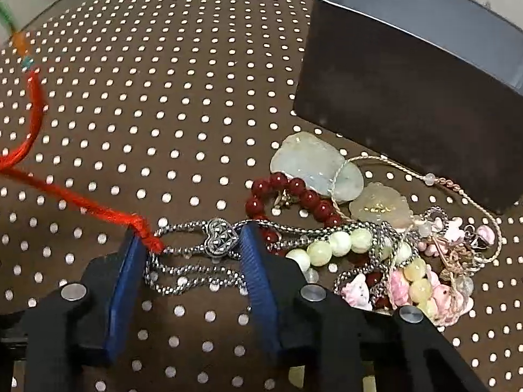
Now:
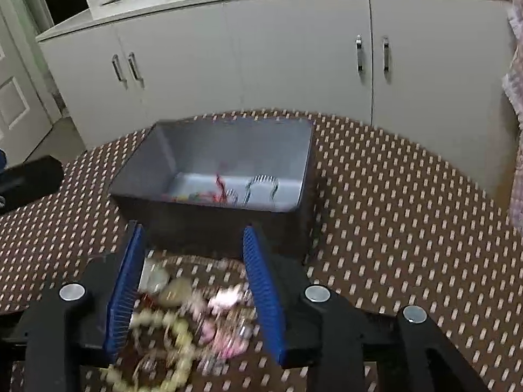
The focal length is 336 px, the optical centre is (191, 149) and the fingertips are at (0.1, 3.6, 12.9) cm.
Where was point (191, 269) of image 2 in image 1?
[389, 175]
